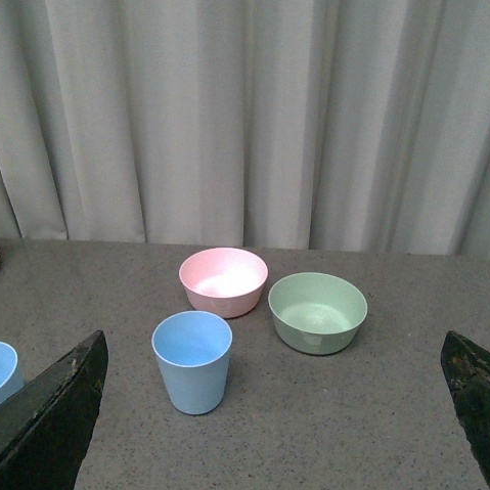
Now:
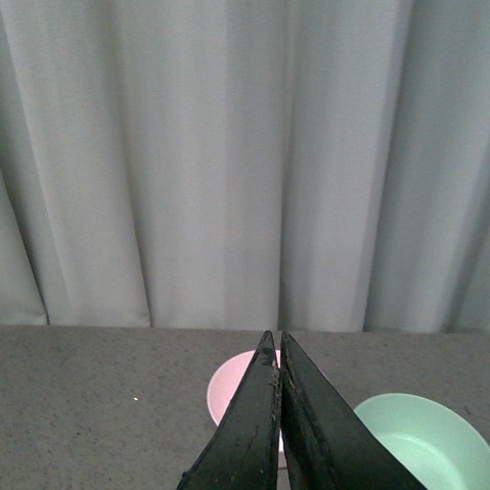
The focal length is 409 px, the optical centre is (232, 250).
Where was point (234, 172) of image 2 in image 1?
[205, 117]
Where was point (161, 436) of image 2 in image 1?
[147, 300]
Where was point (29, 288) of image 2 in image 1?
[54, 209]
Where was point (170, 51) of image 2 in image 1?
[159, 28]
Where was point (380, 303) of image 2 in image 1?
[322, 229]
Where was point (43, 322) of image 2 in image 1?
[64, 237]
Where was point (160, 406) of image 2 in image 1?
[148, 286]
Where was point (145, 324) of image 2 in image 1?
[141, 240]
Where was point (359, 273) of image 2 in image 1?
[301, 200]
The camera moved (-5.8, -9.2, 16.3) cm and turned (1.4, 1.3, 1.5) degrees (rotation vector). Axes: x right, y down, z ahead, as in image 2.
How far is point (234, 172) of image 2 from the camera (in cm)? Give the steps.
Match in image 1: (205, 117)
Lens distortion: small
With the camera's turn undone = (205, 117) rotated by (-1.4, -1.3, -1.5) degrees = (193, 129)
Parallax in y = 129 - 172 = -43 px
Pixels from centre = 129 - 250 = -121 px
Depth = (focal length * move down - pixels from centre * move ahead) / parallax = (409 * (-9.2) - (-121) * 16.3) / (-43) = (-3762.8 - (-1972.3)) / (-43) = -1790.5 / (-43) = 41.6 cm
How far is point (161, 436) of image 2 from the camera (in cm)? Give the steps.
Match in image 1: (147, 300)
Lens distortion: small
With the camera's turn undone = (147, 300) rotated by (-1.4, -1.3, -1.5) degrees = (138, 313)
Parallax in y = 313 - 436 = -123 px
Pixels from centre = 313 - 250 = 63 px
Depth = (focal length * move down - pixels from centre * move ahead) / parallax = (409 * (-9.2) - 63 * 16.3) / (-123) = (-3762.8 - 1026.9) / (-123) = -4789.7 / (-123) = 38.9 cm
